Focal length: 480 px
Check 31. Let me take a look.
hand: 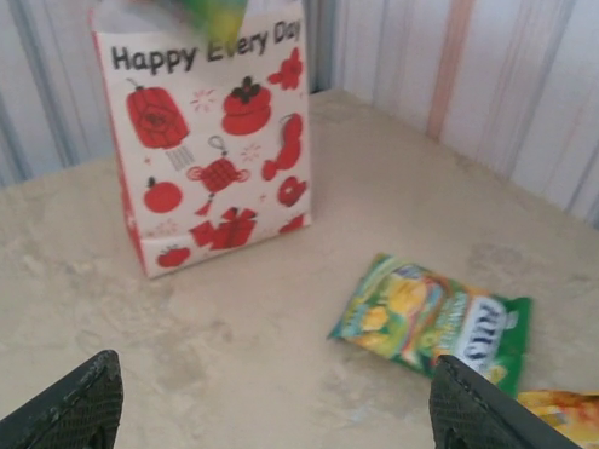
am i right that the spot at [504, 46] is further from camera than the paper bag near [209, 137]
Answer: Yes.
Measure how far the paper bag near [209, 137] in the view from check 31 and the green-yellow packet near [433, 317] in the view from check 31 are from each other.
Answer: ~26.5 cm.
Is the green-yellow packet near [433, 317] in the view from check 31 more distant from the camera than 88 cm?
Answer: No.
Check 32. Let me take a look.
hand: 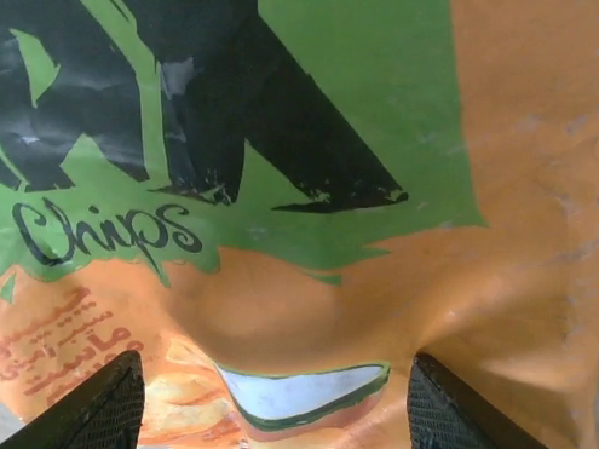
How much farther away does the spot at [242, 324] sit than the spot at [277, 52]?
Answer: ~2.1 cm.
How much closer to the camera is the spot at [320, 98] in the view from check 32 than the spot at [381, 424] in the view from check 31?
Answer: 32.3 cm.
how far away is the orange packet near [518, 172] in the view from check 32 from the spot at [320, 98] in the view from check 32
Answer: ~3.3 cm.
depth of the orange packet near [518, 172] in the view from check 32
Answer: ~7.6 cm.
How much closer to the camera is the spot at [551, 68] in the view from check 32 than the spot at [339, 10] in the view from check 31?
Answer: 76.6 cm.
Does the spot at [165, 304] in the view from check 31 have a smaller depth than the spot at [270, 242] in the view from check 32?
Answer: No.
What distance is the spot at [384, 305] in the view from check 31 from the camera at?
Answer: ~45.2 cm.
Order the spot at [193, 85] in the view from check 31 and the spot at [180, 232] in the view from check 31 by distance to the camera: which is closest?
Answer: The spot at [193, 85] in the view from check 31.
